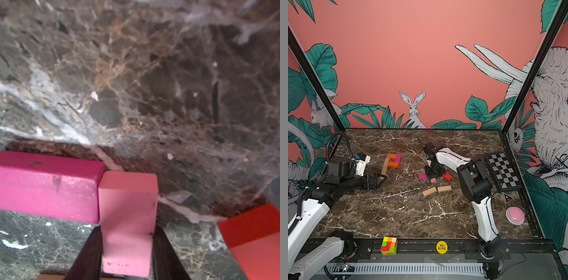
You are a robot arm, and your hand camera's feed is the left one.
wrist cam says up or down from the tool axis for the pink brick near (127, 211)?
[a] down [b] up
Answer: b
